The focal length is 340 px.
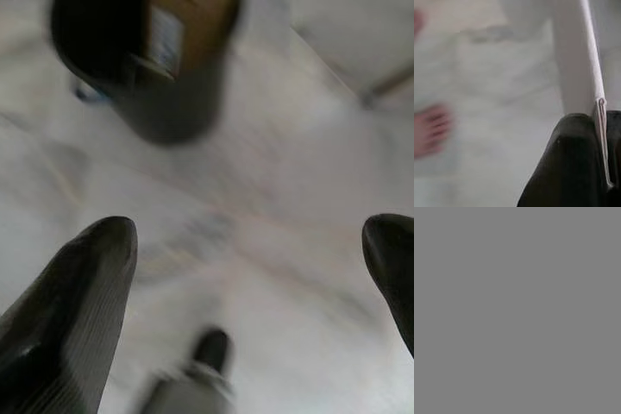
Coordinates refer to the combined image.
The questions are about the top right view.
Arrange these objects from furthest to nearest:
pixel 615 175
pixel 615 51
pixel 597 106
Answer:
pixel 615 51
pixel 597 106
pixel 615 175

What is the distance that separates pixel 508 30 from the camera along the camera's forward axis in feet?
2.62

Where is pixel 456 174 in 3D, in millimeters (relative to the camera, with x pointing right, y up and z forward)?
(-137, -163, 803)

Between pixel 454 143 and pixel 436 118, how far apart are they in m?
0.07

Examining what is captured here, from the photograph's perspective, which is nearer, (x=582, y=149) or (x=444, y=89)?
(x=582, y=149)

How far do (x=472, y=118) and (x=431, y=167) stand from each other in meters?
0.15

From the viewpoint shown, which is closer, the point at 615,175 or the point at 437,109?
the point at 615,175

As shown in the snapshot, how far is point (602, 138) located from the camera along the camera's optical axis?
0.08 metres

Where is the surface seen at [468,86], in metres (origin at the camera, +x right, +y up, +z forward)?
(-0.111, 0.040, 0.813)

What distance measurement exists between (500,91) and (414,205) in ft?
1.10

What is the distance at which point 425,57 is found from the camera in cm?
85.4

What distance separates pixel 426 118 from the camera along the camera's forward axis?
815mm

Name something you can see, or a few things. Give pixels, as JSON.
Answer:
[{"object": "thin white card", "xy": [572, 23]}]

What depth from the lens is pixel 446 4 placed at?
2.799 ft

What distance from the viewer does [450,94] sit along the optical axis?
2.709 feet

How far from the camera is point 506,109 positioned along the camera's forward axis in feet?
2.55

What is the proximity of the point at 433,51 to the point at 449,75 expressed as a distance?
74mm

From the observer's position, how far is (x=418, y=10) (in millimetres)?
873
